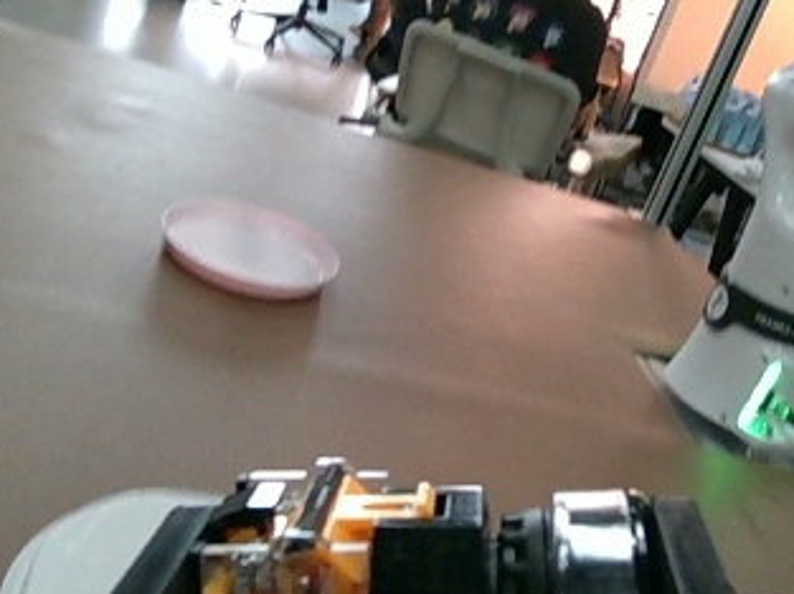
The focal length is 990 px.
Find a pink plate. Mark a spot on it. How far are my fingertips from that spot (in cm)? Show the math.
Where the fingertips would meet: pixel (436, 542), depth: about 16.4 cm
Pink plate: pixel (249, 250), depth: about 99.8 cm
Forward = object depth - fingertip depth = 99.8 - 16.4 = 83.4 cm
Right of the fingertips: about -24.1 cm
Down from the fingertips: about 1.8 cm
Straight-line distance = sqrt(forward^2 + right^2 + down^2) = sqrt(83.4^2 + (-24.1)^2 + 1.8^2) = 86.8 cm
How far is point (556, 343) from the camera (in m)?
1.10
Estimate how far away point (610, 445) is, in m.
0.93
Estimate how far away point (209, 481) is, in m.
0.67
